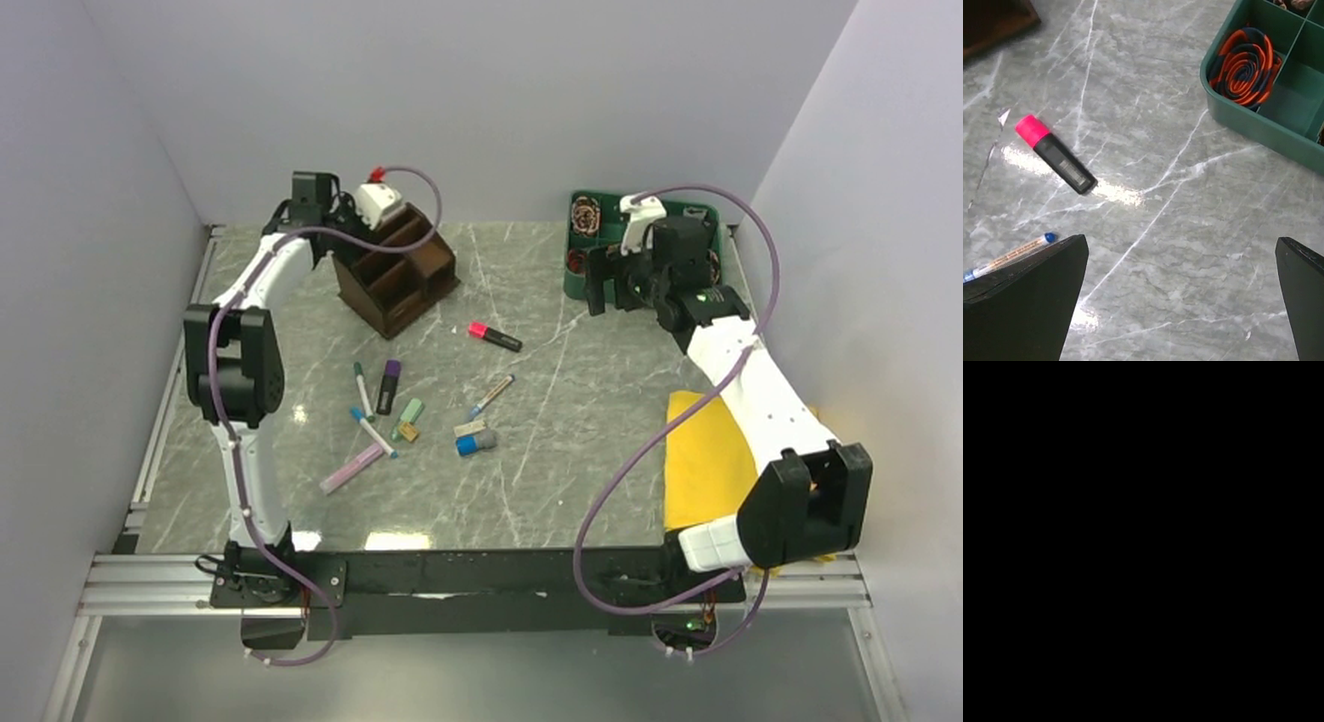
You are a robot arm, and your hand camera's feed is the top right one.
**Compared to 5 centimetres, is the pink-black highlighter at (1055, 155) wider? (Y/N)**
N

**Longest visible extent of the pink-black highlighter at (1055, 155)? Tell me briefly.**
The estimate for the length of the pink-black highlighter at (1055, 155) is 11.0 centimetres.

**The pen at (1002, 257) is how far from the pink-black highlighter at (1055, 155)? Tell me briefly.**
The 3D distance between the pink-black highlighter at (1055, 155) and the pen at (1002, 257) comes to 12.6 centimetres.

